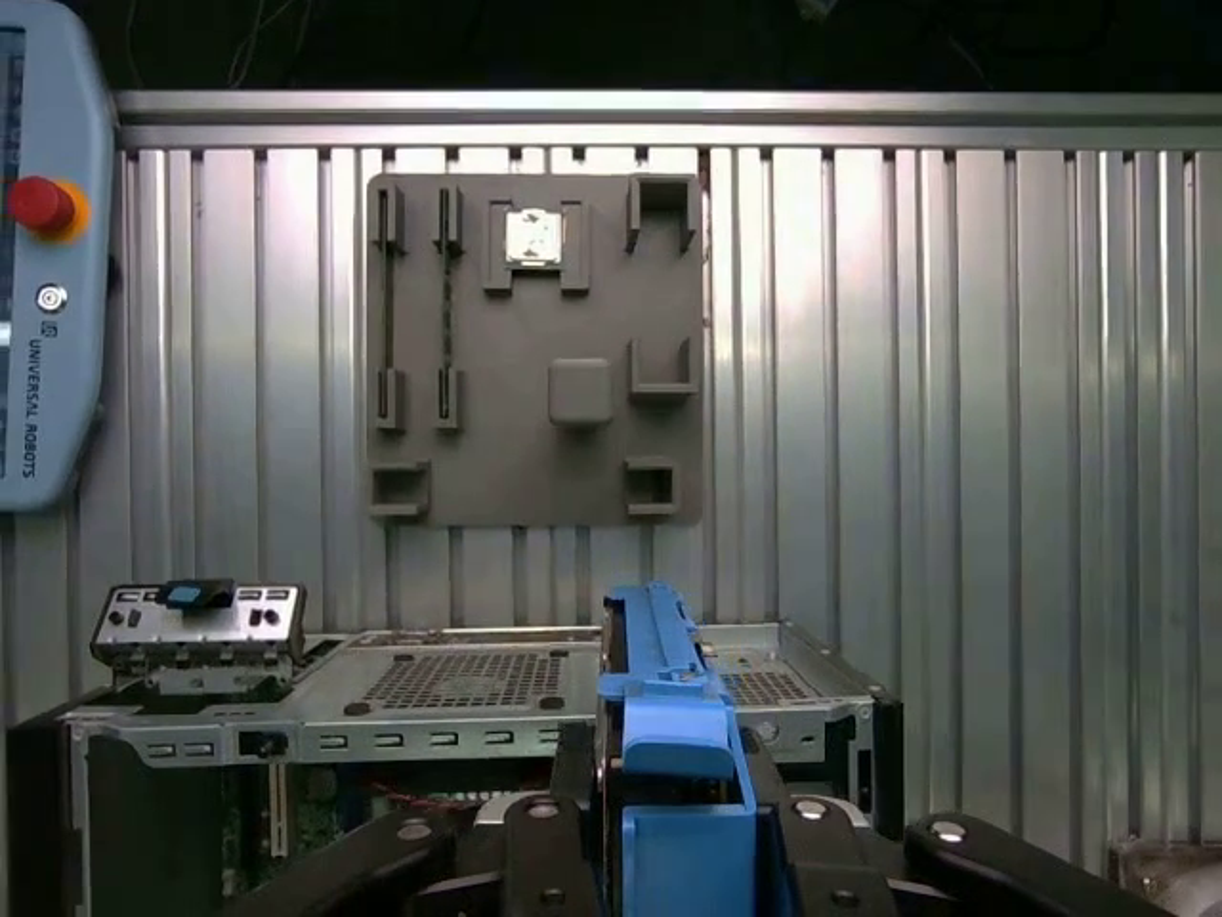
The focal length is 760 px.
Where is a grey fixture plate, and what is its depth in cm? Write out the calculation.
Position in the image: (537, 440)
Edges: (534, 174), (534, 526)
Size in pixels = 526 − 174 = 352 px
Actual size ≈ 21.8 cm
Distance from the camera = focal length × actual size ÷ size in pixels = 760 × 21.8 ÷ 352 = 47.1 cm
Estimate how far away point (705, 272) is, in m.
0.48
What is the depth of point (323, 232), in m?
0.47
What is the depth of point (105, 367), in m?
0.47
